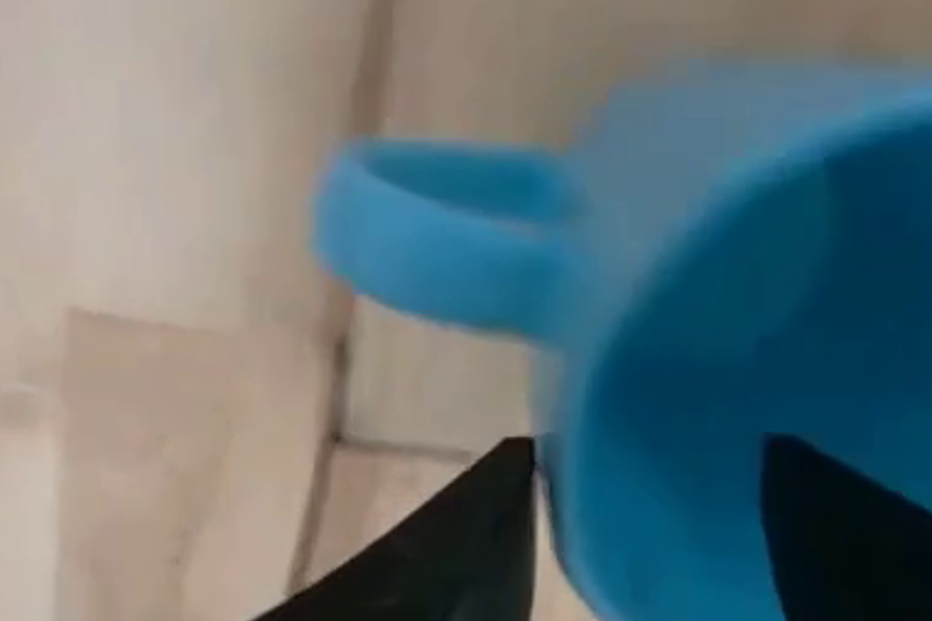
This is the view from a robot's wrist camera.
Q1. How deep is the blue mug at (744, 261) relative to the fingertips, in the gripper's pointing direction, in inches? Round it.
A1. Roughly 3in.

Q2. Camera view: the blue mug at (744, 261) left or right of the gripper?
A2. Going by the photo, right.

